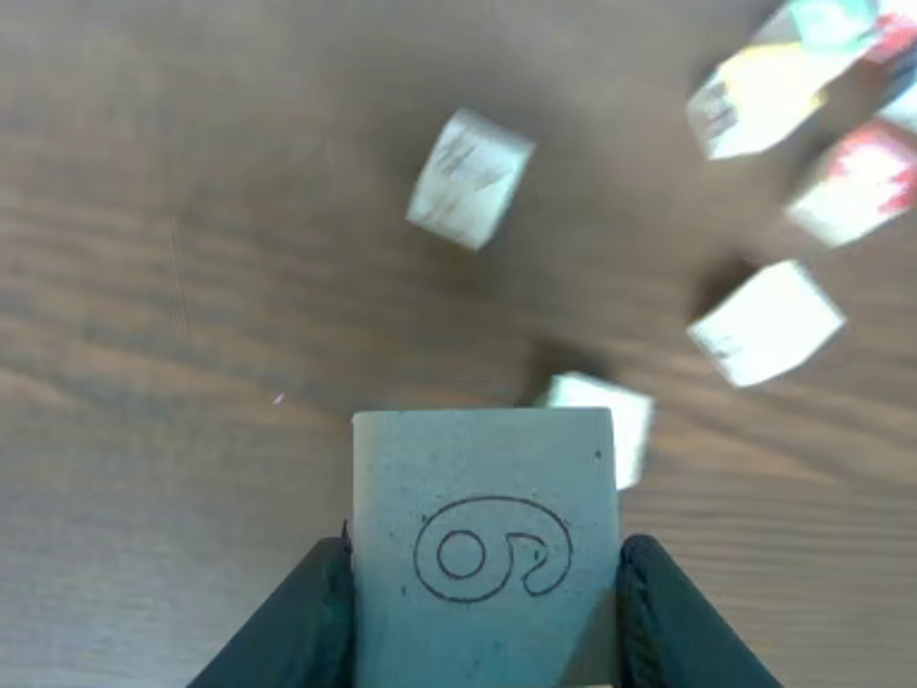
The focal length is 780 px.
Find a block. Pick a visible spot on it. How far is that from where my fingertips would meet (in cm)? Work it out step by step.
Where the fingertips would meet: at (473, 582), depth ≈ 9.5 cm
Block: at (483, 483), depth ≈ 8.6 cm
Forward = object depth − fingertip depth = 8.6 − 9.5 = -0.9 cm
Right of the fingertips ≈ 0.1 cm
Down from the fingertips ≈ -1.4 cm
Straight-line distance = √(forward² + right² + down²) = √((-0.9)² + 0.1² + (-1.4)²) = 1.7 cm
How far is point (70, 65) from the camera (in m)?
0.282
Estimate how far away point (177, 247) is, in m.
0.270
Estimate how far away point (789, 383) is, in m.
0.305
